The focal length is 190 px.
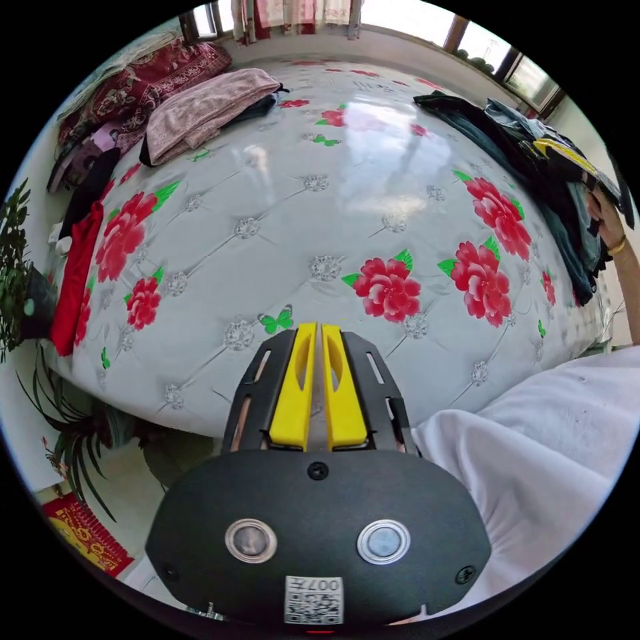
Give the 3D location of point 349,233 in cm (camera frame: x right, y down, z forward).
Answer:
(3.3, -11.3, 21.8)

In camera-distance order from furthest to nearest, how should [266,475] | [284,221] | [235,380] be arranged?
1. [284,221]
2. [235,380]
3. [266,475]

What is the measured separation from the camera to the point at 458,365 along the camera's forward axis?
0.195 meters

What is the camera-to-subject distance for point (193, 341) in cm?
19.0

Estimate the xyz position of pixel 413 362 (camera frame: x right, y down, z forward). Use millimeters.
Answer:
(102, 43, 195)

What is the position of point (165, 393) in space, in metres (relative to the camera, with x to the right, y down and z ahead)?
(-0.199, 0.087, 0.178)

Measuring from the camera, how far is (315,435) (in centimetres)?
18.2

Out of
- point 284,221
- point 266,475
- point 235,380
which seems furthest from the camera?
point 284,221

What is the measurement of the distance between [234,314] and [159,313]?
0.120 metres

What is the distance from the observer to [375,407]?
71 mm

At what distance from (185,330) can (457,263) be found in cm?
37.2

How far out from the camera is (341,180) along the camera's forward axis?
0.754ft

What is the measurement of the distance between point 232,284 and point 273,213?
0.108 m

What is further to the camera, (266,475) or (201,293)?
(201,293)

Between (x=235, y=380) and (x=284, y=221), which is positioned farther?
(x=284, y=221)

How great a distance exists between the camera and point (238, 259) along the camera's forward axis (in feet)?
0.685

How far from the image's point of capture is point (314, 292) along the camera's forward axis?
20.6 cm

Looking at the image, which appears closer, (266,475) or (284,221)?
(266,475)

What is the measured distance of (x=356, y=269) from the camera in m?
0.212

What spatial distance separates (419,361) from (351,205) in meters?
0.217

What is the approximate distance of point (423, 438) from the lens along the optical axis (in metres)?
0.167

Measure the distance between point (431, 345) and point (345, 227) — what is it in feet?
0.585

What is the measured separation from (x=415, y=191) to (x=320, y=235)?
18.3 cm
